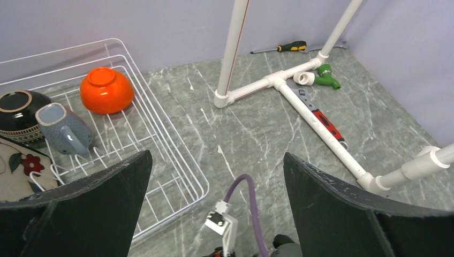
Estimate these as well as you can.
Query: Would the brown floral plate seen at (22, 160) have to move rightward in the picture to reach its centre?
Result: yes
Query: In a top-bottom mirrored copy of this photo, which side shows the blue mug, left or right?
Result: left
